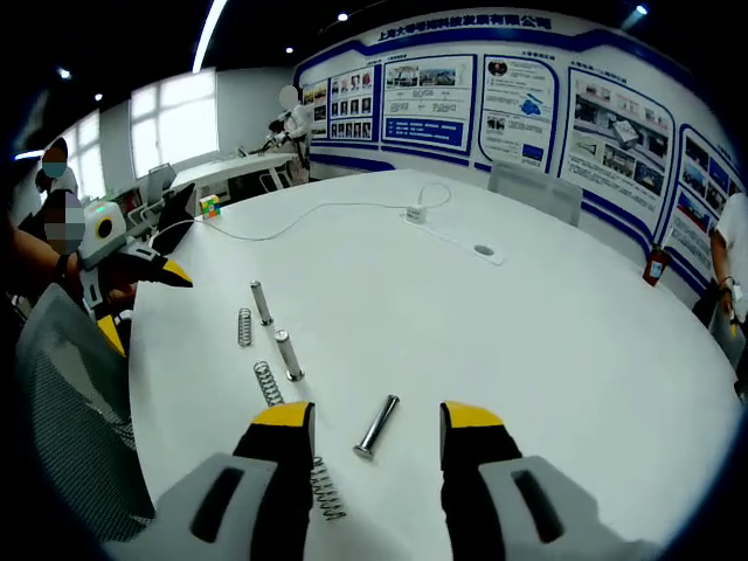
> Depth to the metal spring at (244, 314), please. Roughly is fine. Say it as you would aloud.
Two hundred sixty-three millimetres.
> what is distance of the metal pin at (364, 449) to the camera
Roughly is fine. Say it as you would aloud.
One hundred fifty-three millimetres.
